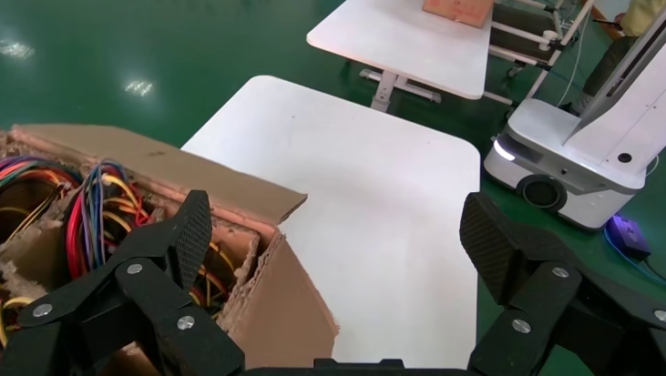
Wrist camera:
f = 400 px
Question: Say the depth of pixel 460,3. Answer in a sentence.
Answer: It's about 1.60 m away.

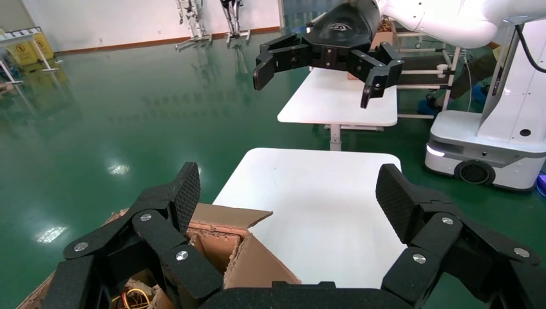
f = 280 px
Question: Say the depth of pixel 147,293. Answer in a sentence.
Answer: It's about 0.38 m away.

